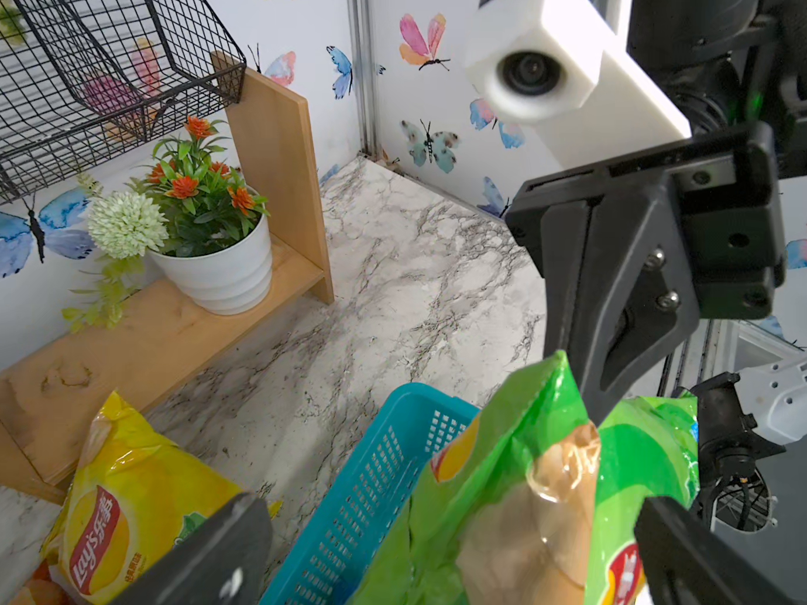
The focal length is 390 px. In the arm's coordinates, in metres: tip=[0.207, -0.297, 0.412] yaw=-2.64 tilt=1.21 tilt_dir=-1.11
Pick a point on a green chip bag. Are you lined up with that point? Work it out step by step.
Green chip bag: at (546, 574)
Where the gripper would land if lowered straight down: (446, 530)
Offset right in the picture ≈ 0.024 m
Offset up in the picture ≈ -0.010 m
Picture right, in the arm's axes = (cos(yaw), sin(yaw)) = (cos(-2.64), sin(-2.64)) = (-0.877, -0.481)
Picture up, in the arm's axes = (-sin(yaw), cos(yaw)) = (0.481, -0.877)
Move = offset right · picture right + offset up · picture up = 0.024 · (-0.877, -0.481) + (-0.010) · (0.481, -0.877) = (-0.026, -0.003) m
Target = tip + move = (0.207, -0.297) + (-0.026, -0.003) = (0.181, -0.300) m
Length of the move = √((-0.026)² + (-0.003)²) = 0.026 m
Lined up (within 0.02 m)? 0.026 ≥ 0.02, so no
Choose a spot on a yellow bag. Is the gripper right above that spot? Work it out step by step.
Yellow bag: at (144, 494)
Where the gripper would land if lowered straight down: (446, 530)
Offset right in the picture ≈ -0.232 m
Offset up in the picture ≈ 0.080 m
Picture right, in the arm's axes = (cos(yaw), sin(yaw)) = (cos(-2.64), sin(-2.64)) = (-0.877, -0.481)
Picture up, in the arm's axes = (-sin(yaw), cos(yaw)) = (0.481, -0.877)
Move = offset right · picture right + offset up · picture up = -0.232 · (-0.877, -0.481) + 0.080 · (0.481, -0.877) = (0.242, 0.041) m
Target = tip + move = (0.207, -0.297) + (0.242, 0.041) = (0.449, -0.256) m
Length of the move = √(0.242² + 0.041²) = 0.245 m
Lined up (within 0.02 m)? 0.245 ≥ 0.02, so no
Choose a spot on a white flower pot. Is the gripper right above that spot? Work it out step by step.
White flower pot: at (226, 279)
Where the gripper would land if lowered straight down: (446, 530)
Offset right in the picture ≈ -0.226 m
Offset up in the picture ≈ 0.279 m
Picture right, in the arm's axes = (cos(yaw), sin(yaw)) = (cos(-2.64), sin(-2.64)) = (-0.877, -0.481)
Picture up, in the arm's axes = (-sin(yaw), cos(yaw)) = (0.481, -0.877)
Move = offset right · picture right + offset up · picture up = -0.226 · (-0.877, -0.481) + 0.279 · (0.481, -0.877) = (0.332, -0.136) m
Target = tip + move = (0.207, -0.297) + (0.332, -0.136) = (0.539, -0.433) m
Length of the move = √(0.332² + (-0.136)²) = 0.359 m
Lined up (within 0.02 m)? 0.359 ≥ 0.02, so no
